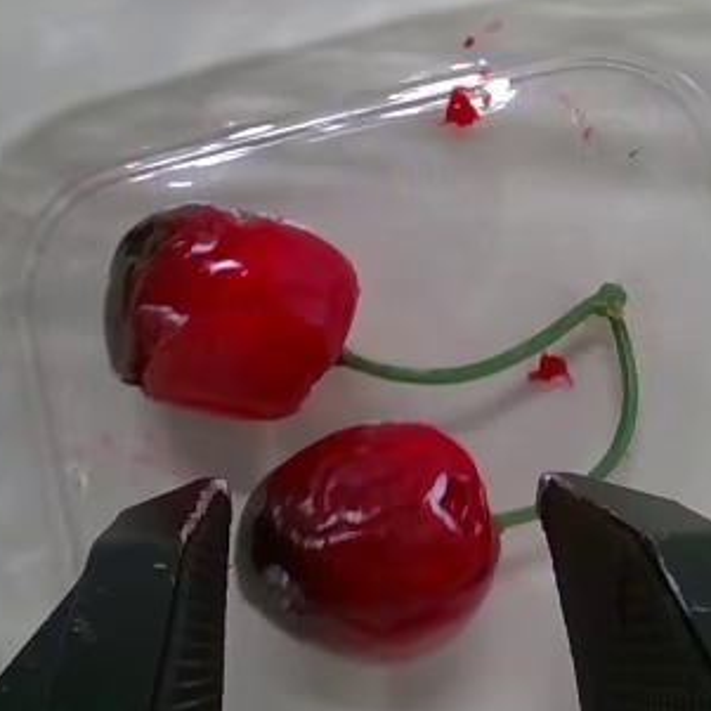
Input: Which should a helper touch first if told to work through the objects from right to left in this photo, the stem near (605,301) or the glossy red cherry near (227,305)?
Output: The stem.
Input: Counting objects from the left edge of the photo, would the glossy red cherry near (227,305) be counted before the stem near (605,301)?
Output: Yes.
